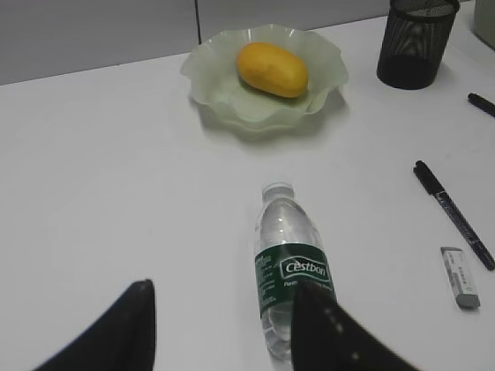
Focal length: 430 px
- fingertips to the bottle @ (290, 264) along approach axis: 0.201 m
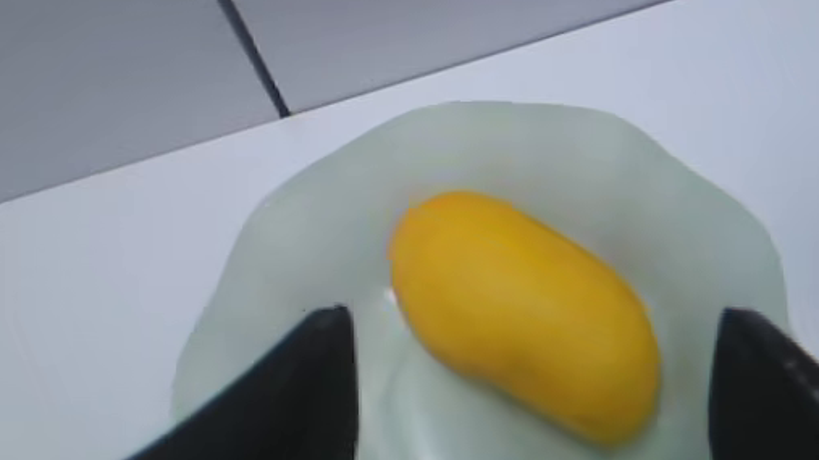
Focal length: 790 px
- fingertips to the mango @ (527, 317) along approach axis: 0.117 m
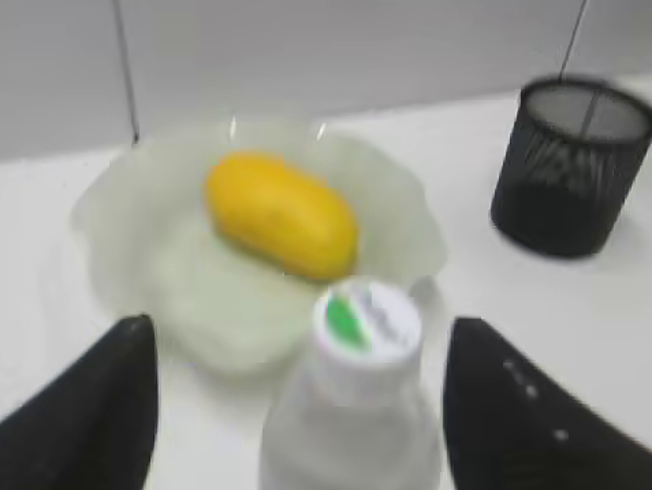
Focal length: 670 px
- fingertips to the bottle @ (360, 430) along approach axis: 0.047 m
